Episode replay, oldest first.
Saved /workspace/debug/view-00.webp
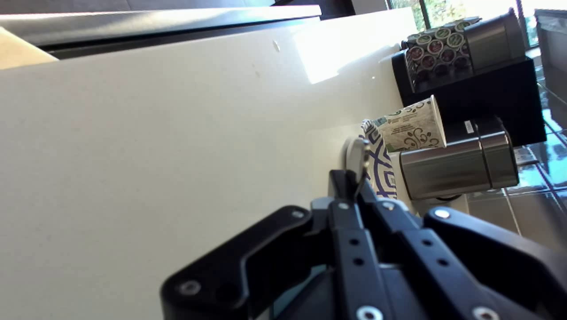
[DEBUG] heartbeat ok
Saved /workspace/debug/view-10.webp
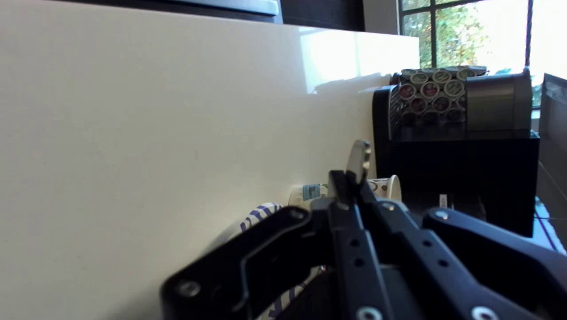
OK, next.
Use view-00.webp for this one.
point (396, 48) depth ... 43.6 in
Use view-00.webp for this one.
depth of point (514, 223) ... 32.4 in
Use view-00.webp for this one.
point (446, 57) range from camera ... 42.9 in
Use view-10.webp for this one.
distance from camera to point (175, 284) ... 3.4 in
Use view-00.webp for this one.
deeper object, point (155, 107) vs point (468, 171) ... Point (468, 171)
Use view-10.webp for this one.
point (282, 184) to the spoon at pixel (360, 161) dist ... 8.5 in
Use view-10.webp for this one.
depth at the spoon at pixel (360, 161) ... 5.9 in
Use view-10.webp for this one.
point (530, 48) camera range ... 129.5 in
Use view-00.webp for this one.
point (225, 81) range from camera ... 9.8 in
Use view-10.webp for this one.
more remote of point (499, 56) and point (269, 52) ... Point (499, 56)
